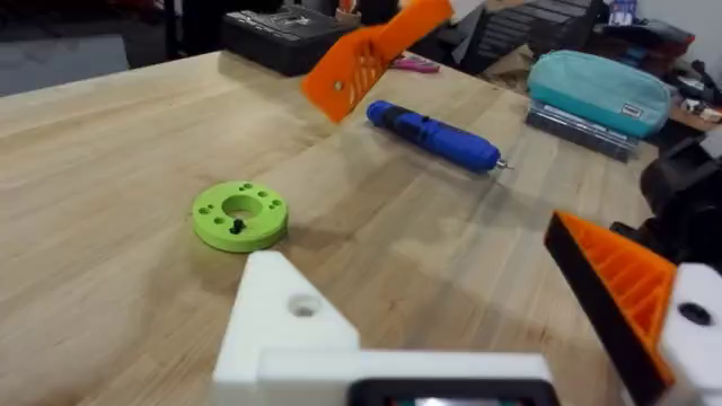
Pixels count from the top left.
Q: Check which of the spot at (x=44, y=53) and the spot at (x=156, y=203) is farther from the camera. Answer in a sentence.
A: Between the spot at (x=156, y=203) and the spot at (x=44, y=53), the one that lies farther from the camera is the spot at (x=44, y=53).
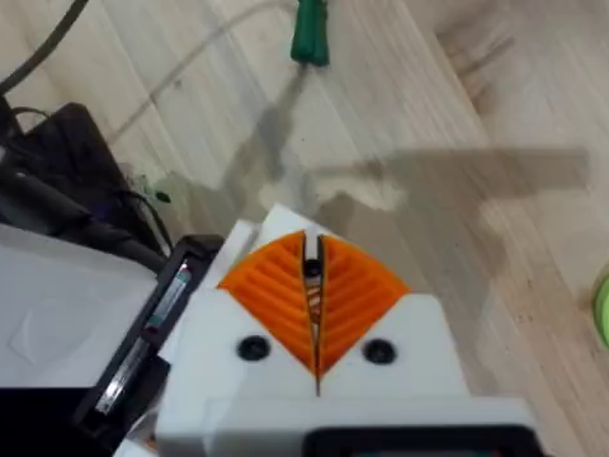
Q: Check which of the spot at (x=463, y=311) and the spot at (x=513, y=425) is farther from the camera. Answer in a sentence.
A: Between the spot at (x=513, y=425) and the spot at (x=463, y=311), the one that lies farther from the camera is the spot at (x=463, y=311).
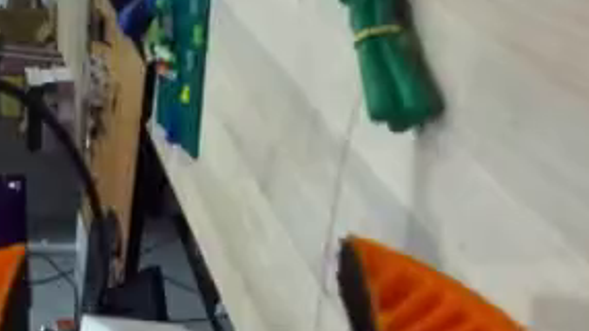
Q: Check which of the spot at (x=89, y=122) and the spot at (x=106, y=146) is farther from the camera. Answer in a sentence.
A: Between the spot at (x=106, y=146) and the spot at (x=89, y=122), the one that lies farther from the camera is the spot at (x=89, y=122).
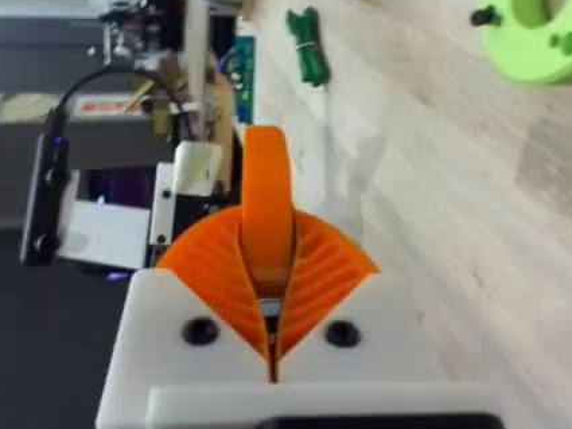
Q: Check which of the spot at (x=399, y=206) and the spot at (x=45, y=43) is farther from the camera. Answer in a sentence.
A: Between the spot at (x=45, y=43) and the spot at (x=399, y=206), the one that lies farther from the camera is the spot at (x=45, y=43).
